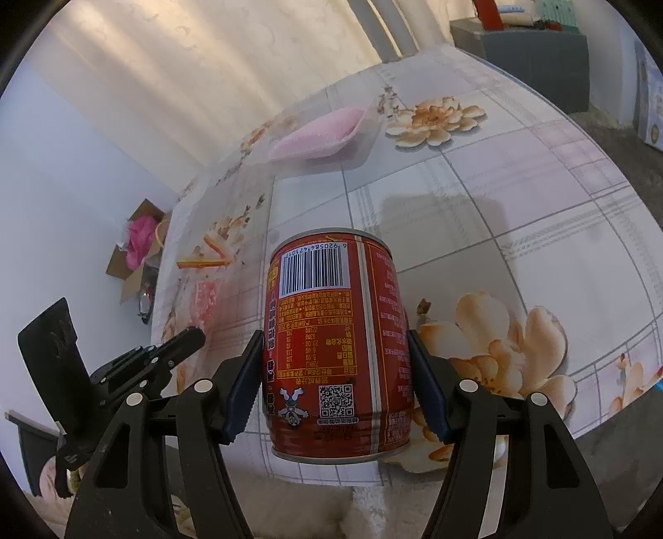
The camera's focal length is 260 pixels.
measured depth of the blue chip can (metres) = not in frame
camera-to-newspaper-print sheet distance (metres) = no newspaper-print sheet visible
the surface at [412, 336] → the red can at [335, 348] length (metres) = 0.039
